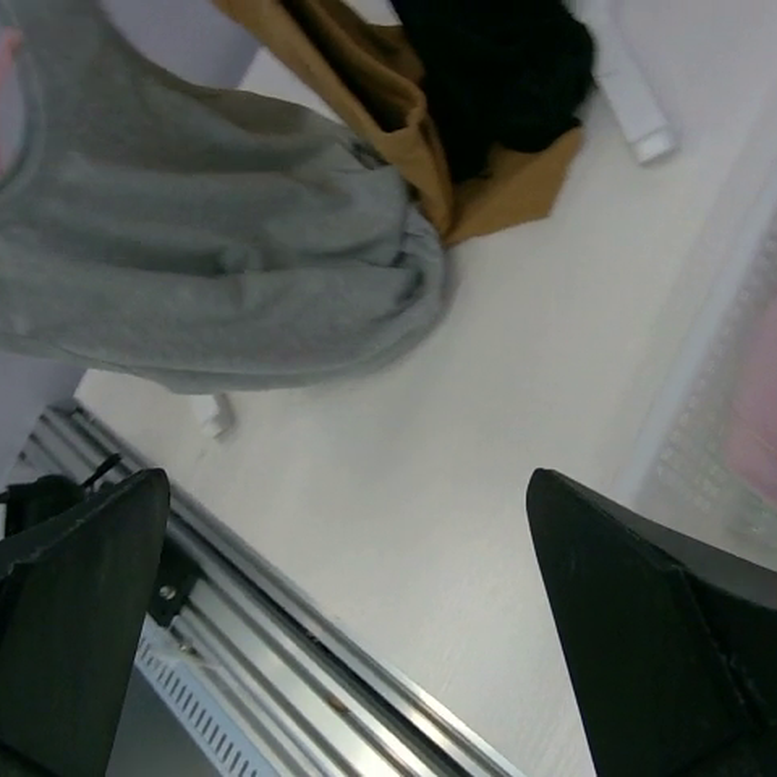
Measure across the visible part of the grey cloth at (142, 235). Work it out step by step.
Real size ≈ 19.5 cm
Opposite edges: (121, 370), (169, 73)
Apparent size = √((169 − 121)² + (370 − 73)²) = 301 px
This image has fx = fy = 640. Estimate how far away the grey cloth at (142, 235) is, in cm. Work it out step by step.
Distance = focal length × real size ÷ apparent size = 640 × 19.5 ÷ 301 = 41.5 cm
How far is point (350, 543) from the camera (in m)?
0.537
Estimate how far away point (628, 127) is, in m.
0.485
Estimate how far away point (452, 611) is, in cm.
46.8
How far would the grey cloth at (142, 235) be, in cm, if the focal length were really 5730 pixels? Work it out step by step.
Distance = focal length × real size ÷ apparent size = 5730 × 19.5 ÷ 301 = 371.2 cm
